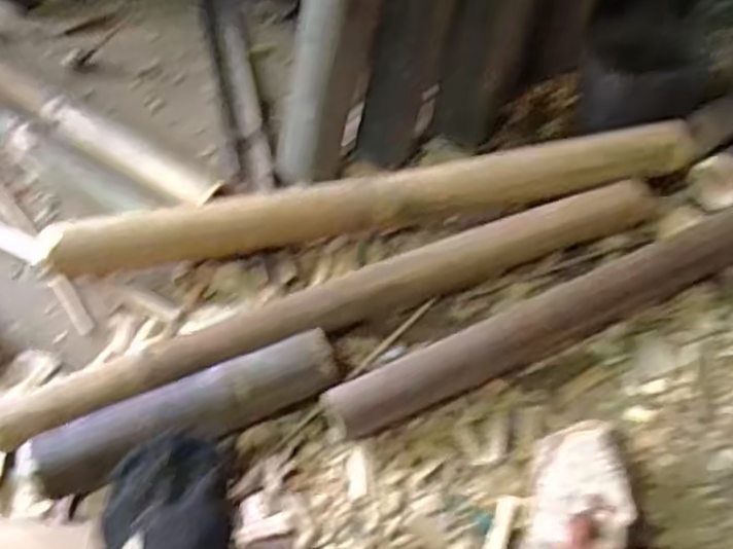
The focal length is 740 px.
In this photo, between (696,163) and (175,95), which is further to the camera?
(175,95)

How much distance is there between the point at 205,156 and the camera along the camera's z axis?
0.885 m

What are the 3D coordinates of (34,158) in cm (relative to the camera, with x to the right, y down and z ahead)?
(-39.0, -13.6, 87.3)

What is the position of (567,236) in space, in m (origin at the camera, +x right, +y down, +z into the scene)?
(0.204, -0.038, 0.754)

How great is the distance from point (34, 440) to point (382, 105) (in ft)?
1.599

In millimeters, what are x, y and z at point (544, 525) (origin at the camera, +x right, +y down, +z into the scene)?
(136, 192, 568)

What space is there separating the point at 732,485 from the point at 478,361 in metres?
0.235

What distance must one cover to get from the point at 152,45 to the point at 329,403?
644mm

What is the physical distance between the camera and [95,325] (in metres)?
0.760

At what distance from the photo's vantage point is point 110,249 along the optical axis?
73.5 centimetres

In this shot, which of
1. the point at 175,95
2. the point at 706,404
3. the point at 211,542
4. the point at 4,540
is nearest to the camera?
the point at 211,542

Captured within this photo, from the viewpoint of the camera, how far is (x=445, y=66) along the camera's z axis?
841 millimetres

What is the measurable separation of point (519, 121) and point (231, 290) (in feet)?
1.278

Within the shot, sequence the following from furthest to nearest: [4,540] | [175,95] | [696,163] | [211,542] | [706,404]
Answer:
[175,95] → [696,163] → [706,404] → [4,540] → [211,542]

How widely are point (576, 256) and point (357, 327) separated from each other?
24.2 centimetres

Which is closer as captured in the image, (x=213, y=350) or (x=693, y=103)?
(x=213, y=350)

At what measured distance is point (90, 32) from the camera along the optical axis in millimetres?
1061

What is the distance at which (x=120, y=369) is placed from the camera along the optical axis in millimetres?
660

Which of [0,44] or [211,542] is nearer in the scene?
[211,542]

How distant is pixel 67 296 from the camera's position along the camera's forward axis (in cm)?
76.8

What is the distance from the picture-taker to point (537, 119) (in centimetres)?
87.0

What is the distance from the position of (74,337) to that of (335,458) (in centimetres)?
30.1

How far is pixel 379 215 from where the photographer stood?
748 mm
